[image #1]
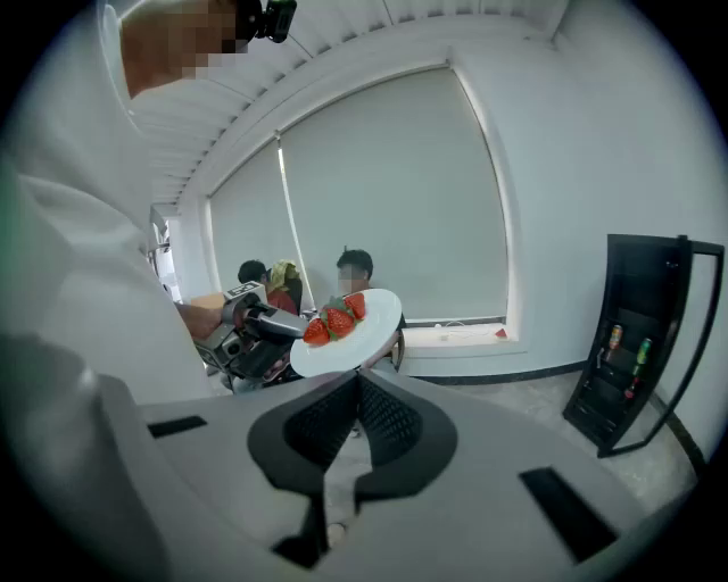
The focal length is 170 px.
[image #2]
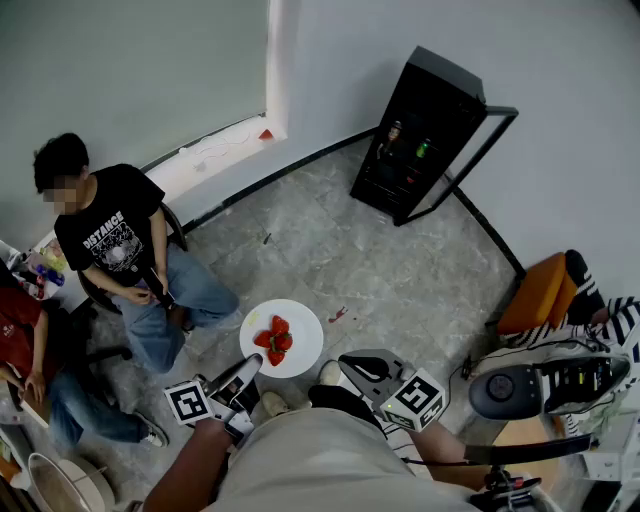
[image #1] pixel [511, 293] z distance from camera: 0.968 m.
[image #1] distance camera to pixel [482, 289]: 1.070 m.
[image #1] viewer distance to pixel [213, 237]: 2.005 m.
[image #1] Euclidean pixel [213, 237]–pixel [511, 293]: 3.495 m.
